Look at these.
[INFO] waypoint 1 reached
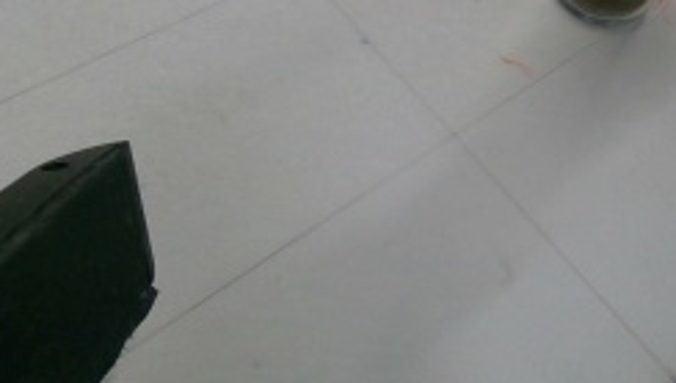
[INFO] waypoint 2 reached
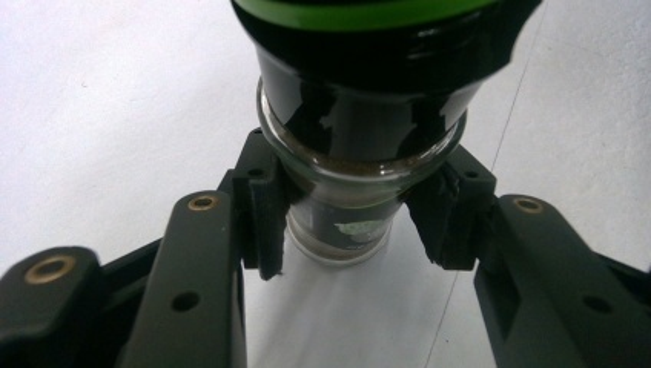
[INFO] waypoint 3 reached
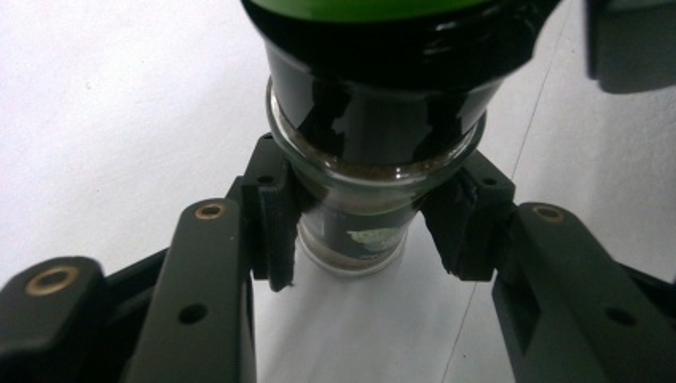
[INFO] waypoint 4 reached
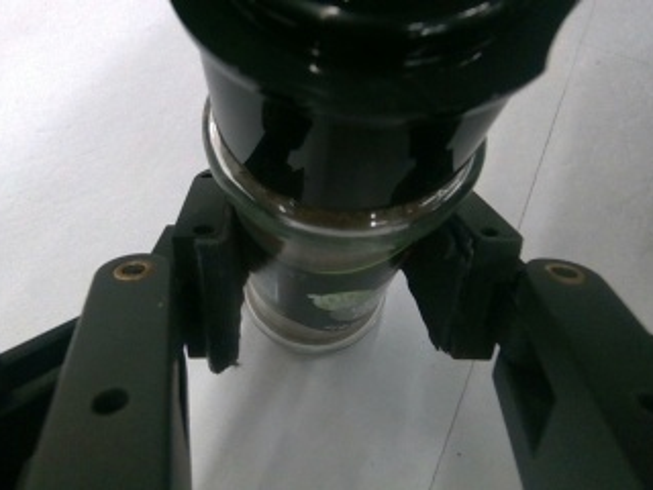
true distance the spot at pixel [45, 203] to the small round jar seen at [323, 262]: 121 mm.
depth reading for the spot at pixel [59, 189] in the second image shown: 140 mm.
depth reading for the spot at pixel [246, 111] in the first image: 204 mm.
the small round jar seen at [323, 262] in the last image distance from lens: 66 mm.
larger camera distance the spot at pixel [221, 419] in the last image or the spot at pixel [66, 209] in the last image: The spot at pixel [66, 209] in the last image.
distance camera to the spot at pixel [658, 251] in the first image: 187 mm.
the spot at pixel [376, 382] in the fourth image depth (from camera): 125 mm.
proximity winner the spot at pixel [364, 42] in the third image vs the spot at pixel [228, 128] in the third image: The spot at pixel [364, 42] in the third image.
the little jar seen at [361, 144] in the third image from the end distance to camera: 56 mm.
